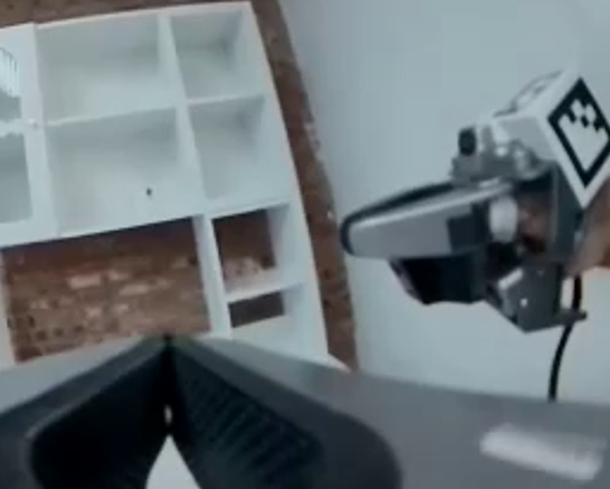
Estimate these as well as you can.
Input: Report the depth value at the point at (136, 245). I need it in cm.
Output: 116.2
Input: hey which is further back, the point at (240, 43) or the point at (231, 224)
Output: point at (231, 224)
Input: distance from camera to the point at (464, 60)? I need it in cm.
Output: 87.4
